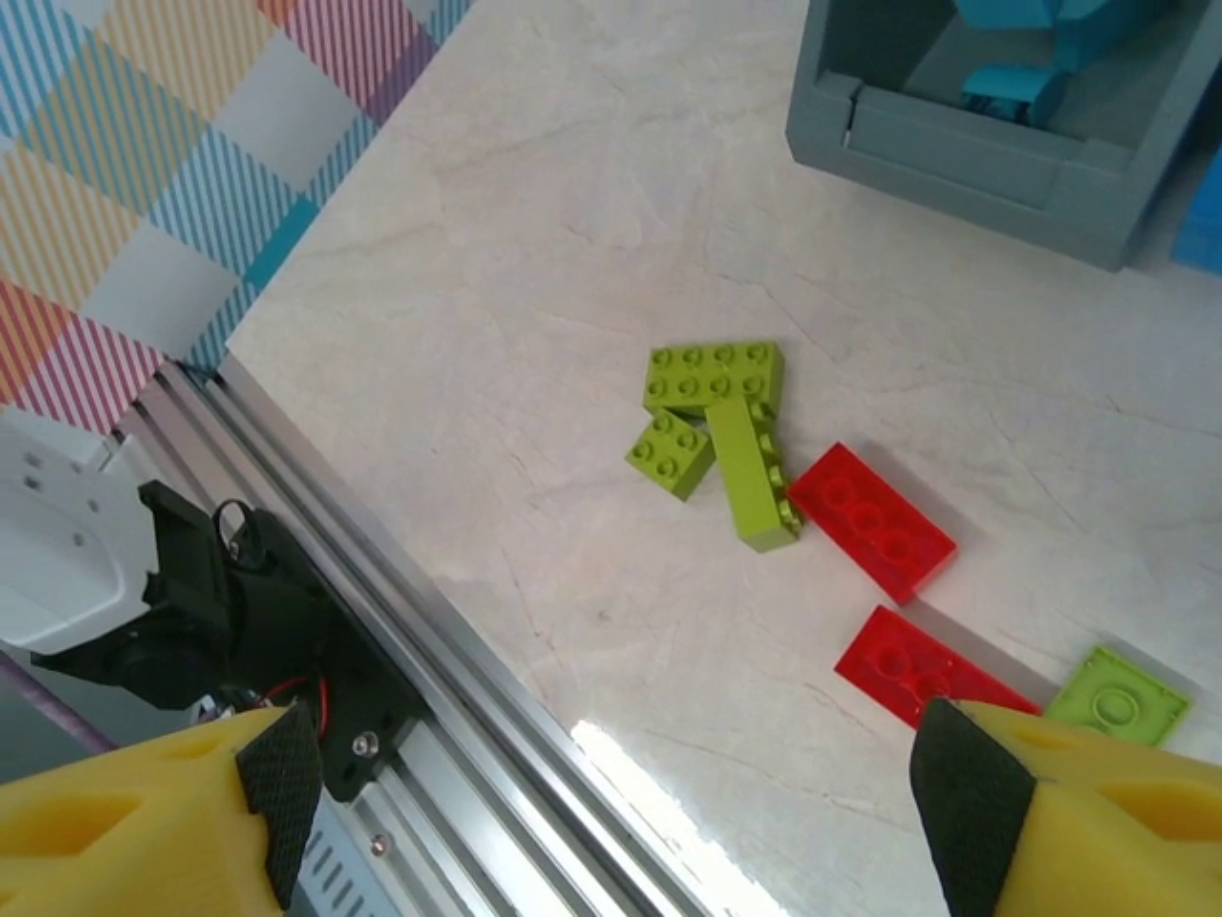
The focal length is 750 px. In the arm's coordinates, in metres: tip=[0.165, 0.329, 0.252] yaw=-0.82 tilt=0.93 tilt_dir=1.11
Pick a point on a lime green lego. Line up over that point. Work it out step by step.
Lime green lego: pixel (1110, 696)
Where the gripper would land: (875, 761)
Gap right in the picture: about 0.083 m
Gap up in the picture: about 0.020 m
Picture right, in the arm's axes = (cos(yaw), sin(yaw)) = (cos(-0.82), sin(-0.82)) = (0.682, -0.731)
Picture up, in the arm's axes = (-sin(yaw), cos(yaw)) = (0.731, 0.682)
Move = gap right * picture right + gap up * picture up = 0.083 * (0.682, -0.731) + 0.020 * (0.731, 0.682) = (0.071, -0.047) m
Goal = tip + move = (0.165, 0.329) + (0.071, -0.047) = (0.236, 0.282) m
Distance to move = sqrt(0.071^2 + (-0.047)^2) = 0.085 m
Lined up before moving (within 0.02 m)? 0.085 >= 0.02, so no
